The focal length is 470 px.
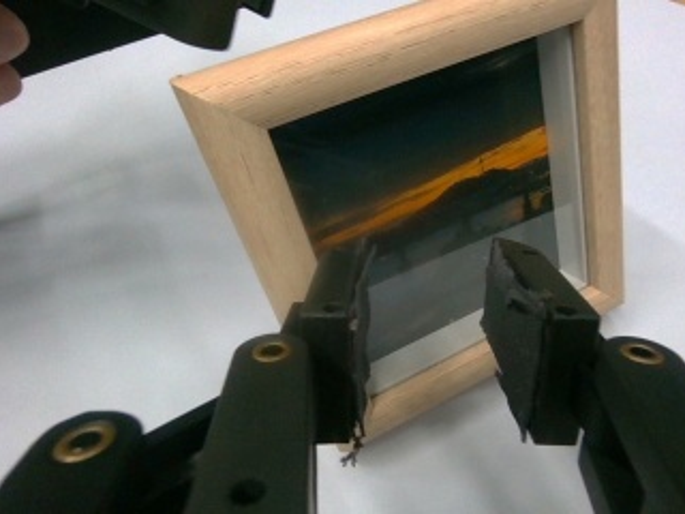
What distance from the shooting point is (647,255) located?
193 millimetres

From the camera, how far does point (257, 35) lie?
1.273 ft

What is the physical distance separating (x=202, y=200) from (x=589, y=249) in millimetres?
196

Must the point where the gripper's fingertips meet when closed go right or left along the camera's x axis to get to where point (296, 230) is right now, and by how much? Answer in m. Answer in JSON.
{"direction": "left", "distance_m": 0.030}

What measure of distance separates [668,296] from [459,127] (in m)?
0.123

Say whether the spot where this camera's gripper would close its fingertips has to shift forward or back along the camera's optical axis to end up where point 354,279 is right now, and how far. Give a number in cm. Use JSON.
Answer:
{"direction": "back", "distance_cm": 2.7}

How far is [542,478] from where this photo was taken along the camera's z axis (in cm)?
14.6

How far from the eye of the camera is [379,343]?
15.3cm

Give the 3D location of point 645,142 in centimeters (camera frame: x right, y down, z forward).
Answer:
(16.5, -6.2, 23.8)

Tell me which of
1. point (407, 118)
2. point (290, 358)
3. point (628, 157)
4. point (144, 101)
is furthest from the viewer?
point (144, 101)

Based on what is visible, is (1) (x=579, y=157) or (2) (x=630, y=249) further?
(2) (x=630, y=249)

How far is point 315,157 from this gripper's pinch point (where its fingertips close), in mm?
41

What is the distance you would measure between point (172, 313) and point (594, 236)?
6.91 inches

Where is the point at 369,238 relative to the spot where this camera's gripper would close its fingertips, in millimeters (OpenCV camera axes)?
(-11, -12, 24)

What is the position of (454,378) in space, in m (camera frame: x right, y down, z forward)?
(0.038, 0.041, 0.154)

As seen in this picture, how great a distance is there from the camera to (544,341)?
0.072 meters

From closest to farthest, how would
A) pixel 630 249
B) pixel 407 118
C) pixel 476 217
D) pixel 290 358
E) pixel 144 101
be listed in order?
pixel 290 358
pixel 407 118
pixel 476 217
pixel 630 249
pixel 144 101

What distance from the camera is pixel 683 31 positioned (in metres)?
0.304

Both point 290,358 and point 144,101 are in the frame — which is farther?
point 144,101

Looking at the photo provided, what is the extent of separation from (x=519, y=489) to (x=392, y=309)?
0.233ft

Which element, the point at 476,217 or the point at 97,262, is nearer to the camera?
the point at 476,217

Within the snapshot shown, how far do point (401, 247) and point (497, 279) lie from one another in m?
0.049

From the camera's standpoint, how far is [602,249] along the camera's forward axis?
0.153 metres

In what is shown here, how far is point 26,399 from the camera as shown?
0.198 metres

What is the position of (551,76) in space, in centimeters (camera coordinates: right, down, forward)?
(6.1, -5.3, 13.2)

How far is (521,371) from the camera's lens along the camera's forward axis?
0.079 metres
